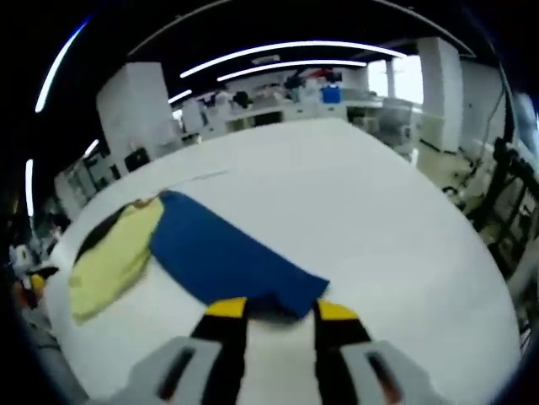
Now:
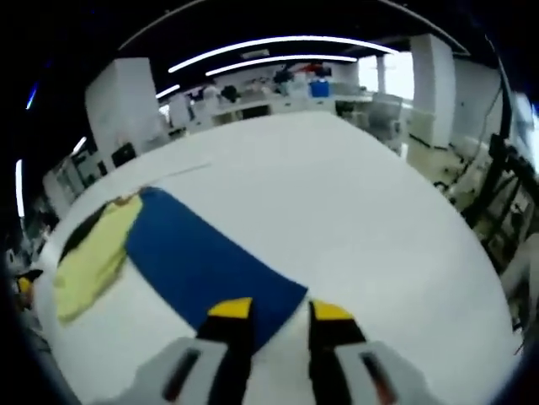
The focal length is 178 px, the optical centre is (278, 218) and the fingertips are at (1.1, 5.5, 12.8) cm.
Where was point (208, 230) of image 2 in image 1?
[233, 231]
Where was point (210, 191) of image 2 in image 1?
[231, 195]
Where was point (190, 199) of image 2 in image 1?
[212, 202]
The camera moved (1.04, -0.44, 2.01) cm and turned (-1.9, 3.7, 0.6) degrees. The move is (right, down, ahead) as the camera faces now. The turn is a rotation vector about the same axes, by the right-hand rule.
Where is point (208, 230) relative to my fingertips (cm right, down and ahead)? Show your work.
In image 1: (233, 231)
Lens distortion: too large to triangulate
Depth ~ 21.4 cm
Right of the camera ~ -8.9 cm
Down from the camera ~ 1.6 cm
Offset = (right, down, depth) - fingertips = (-8.9, 1.6, 21.4) - (1.1, 5.5, 12.8) = (-10.0, -3.9, 8.6) cm
Between the fingers? no
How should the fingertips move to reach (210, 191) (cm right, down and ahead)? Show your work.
In image 1: (231, 195)
Lens distortion: small
Corrected for the turn = (231, 195) rotated by (1.9, -3.7, -0.6) degrees = (218, 189)
Parallax in x = 218 - 210 = 8 px, too small to triangulate
Depth ~ 29.7 cm
Right of the camera ~ -12.1 cm
Down from the camera ~ -4.7 cm
Offset = (right, down, depth) - fingertips = (-12.1, -4.7, 29.7) - (1.1, 5.5, 12.8) = (-13.2, -10.2, 16.9) cm
Between the fingers? no
